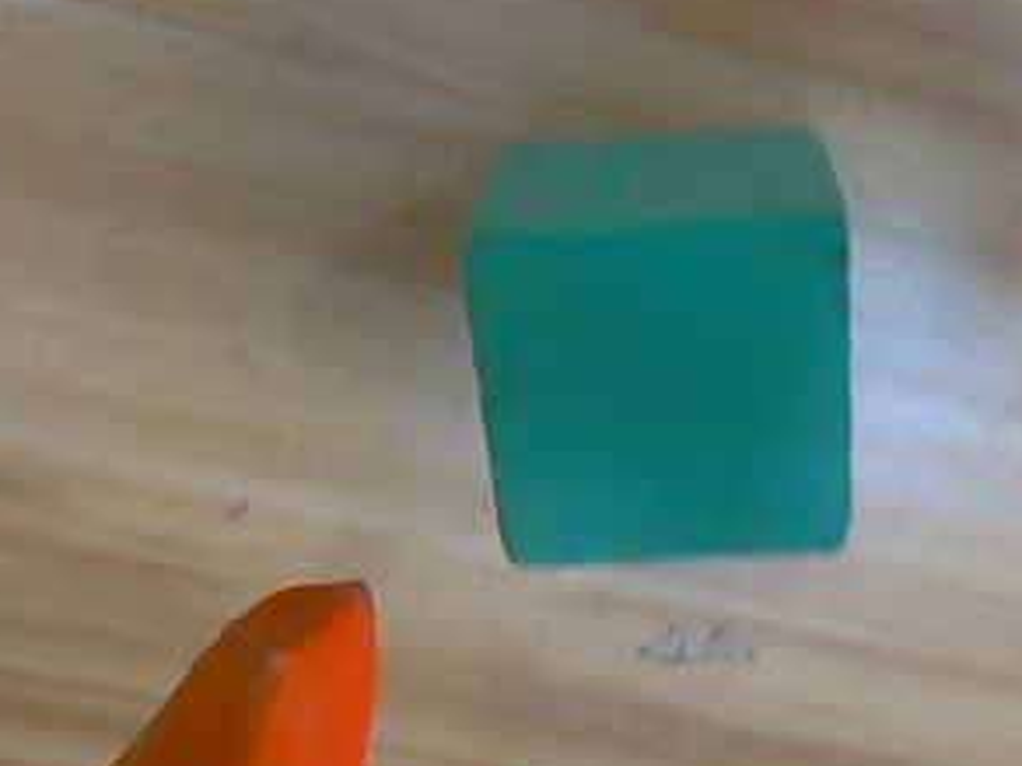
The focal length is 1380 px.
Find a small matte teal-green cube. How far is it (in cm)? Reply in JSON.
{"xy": [659, 344], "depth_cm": 14.7}
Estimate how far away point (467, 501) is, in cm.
20.2
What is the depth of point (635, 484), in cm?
15.5
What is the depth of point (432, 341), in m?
0.189
